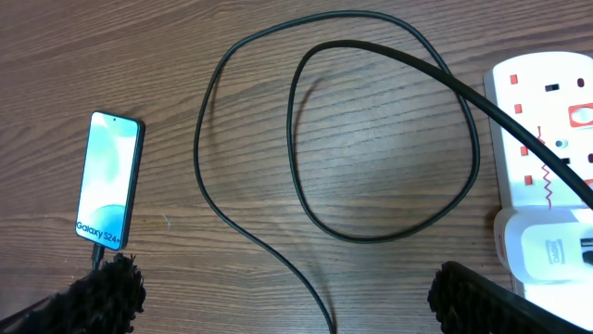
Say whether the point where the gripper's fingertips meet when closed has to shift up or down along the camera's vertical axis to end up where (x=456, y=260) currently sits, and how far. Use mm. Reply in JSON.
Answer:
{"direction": "down", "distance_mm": 48}

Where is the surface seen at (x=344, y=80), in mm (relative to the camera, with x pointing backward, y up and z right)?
(-282, 80, 47)

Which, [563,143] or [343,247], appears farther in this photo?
[343,247]

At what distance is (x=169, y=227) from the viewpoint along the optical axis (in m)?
0.34

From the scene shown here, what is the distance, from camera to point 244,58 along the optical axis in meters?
0.31

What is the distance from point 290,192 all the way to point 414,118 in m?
0.13

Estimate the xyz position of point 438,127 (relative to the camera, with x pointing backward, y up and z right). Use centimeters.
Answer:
(-26.0, 3.3, 12.5)

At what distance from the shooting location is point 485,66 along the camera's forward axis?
249 millimetres

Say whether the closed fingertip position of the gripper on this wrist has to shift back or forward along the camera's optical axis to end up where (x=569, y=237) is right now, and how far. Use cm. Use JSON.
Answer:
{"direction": "forward", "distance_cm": 9.4}

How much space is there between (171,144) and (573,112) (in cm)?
35.8

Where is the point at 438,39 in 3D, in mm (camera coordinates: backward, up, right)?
(-258, 109, 125)

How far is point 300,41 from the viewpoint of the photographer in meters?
0.29

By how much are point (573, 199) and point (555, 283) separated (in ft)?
0.21

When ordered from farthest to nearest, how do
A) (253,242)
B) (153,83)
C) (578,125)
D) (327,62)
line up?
(153,83), (253,242), (327,62), (578,125)

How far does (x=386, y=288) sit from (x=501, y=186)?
132 mm

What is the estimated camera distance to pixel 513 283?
0.24m

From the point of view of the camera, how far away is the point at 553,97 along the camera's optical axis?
0.704 feet

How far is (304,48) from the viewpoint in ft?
0.95

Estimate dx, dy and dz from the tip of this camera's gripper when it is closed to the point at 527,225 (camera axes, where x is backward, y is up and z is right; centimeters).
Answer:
(-10.0, -0.5, 15.3)

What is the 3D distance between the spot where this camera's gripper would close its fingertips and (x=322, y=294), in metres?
0.22

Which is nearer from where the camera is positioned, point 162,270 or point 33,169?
point 162,270

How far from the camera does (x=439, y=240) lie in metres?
0.26

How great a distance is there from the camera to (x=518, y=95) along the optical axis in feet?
0.73

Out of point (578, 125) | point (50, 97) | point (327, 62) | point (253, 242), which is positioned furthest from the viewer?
point (50, 97)

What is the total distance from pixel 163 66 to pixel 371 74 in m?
0.23

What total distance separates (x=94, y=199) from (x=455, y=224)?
39.5cm

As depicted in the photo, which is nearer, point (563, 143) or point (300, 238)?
point (563, 143)
